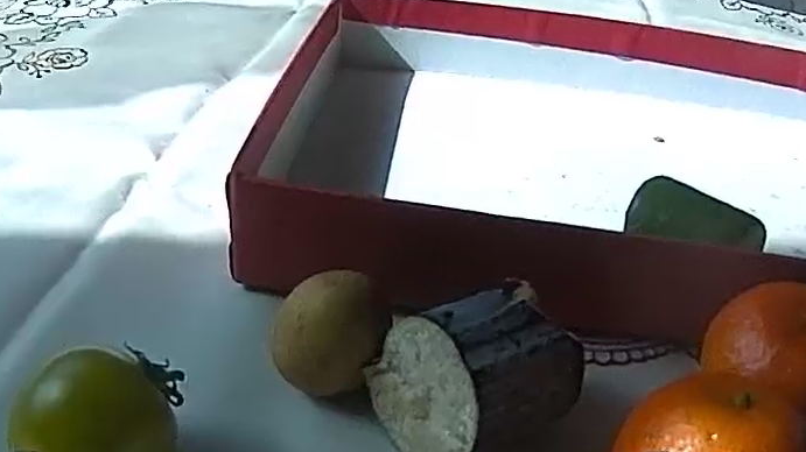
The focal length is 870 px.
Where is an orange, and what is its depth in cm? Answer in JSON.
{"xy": [727, 428], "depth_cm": 15.2}
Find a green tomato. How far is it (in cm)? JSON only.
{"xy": [98, 423], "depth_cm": 16.1}
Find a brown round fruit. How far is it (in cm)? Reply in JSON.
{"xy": [331, 323], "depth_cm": 19.5}
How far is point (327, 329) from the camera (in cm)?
19.5
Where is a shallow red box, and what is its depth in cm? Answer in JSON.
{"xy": [448, 149], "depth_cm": 31.9}
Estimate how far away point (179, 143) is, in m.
0.316
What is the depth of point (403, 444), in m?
0.191
